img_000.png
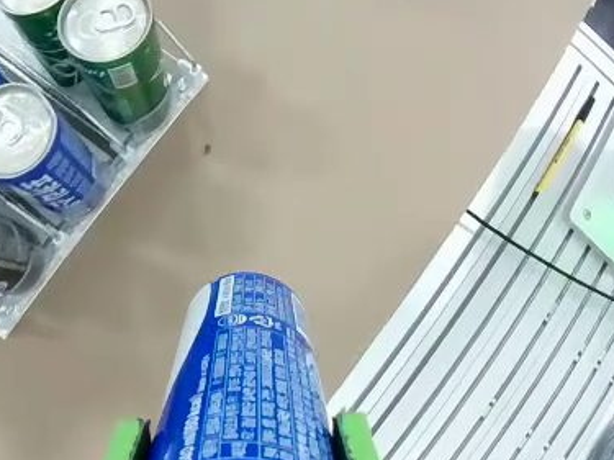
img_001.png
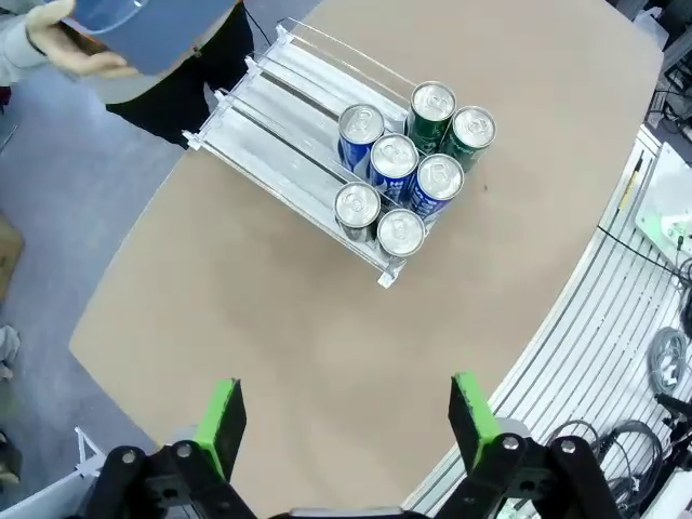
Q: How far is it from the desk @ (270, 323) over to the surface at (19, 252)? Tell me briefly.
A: They're about 1833 mm apart.
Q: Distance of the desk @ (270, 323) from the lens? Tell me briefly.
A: 539 mm, roughly.
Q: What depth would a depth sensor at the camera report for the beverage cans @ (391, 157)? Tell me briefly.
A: I'd estimate 405 mm.
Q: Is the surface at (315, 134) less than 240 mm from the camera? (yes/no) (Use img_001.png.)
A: no
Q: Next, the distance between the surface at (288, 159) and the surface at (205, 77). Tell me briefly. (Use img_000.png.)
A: Somewhere around 89 mm.
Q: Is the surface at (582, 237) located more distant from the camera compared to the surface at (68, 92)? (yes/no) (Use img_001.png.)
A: no
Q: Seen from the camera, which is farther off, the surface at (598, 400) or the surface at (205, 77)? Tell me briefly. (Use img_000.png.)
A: The more distant is the surface at (598, 400).
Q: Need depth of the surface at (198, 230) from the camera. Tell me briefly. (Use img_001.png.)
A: About 554 mm from the camera.
